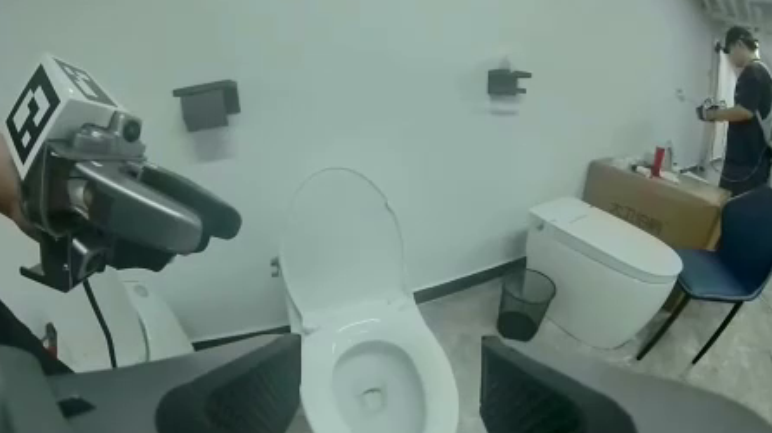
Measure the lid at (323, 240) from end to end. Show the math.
Real span ≈ 32.7 cm
Opposite edges: (281, 249), (397, 227)
Span in the image = √((397 − 281)² + (249 − 227)²) = 118 px
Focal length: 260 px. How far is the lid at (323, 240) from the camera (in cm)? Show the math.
Depth = focal length × real span / span in the image = 260 × 32.7 / 118 = 72.1 cm
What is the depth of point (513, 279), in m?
1.154
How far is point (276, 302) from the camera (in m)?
1.042
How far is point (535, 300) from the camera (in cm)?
109.2
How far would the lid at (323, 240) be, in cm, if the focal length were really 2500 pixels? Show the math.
Depth = focal length × real span / span in the image = 2500 × 32.7 / 118 = 692.8 cm
